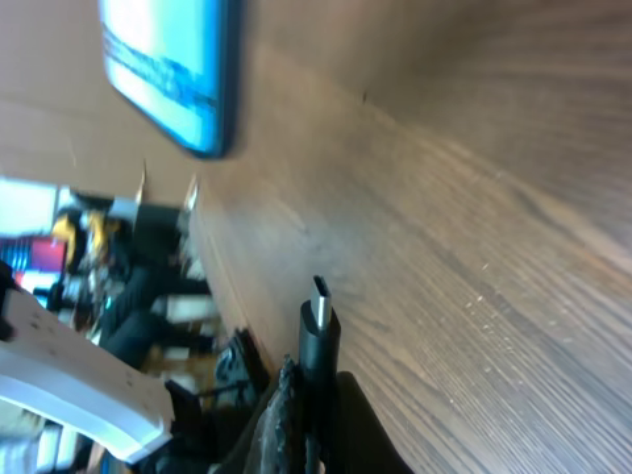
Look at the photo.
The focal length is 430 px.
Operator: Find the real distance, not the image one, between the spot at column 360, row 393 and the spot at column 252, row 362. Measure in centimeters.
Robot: Estimated: 53.3 cm.
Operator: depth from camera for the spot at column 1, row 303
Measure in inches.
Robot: About 12.1 in.
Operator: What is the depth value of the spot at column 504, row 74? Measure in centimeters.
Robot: Close to 30.5 cm.
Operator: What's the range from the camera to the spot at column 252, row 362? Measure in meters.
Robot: Around 0.585 m.
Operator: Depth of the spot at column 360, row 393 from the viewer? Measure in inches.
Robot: It's roughly 3.2 in from the lens.
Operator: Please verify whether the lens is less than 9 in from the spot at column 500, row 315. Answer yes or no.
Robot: no
